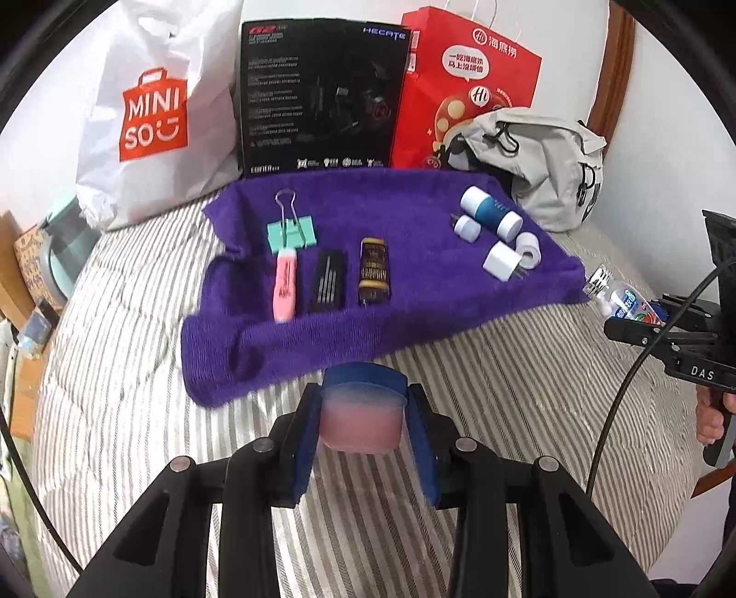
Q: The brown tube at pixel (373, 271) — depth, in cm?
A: ~22.1 cm
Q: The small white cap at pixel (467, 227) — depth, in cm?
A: ~27.2 cm
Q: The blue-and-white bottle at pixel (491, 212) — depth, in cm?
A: ~28.3 cm
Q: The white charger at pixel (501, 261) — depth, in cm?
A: ~23.7 cm
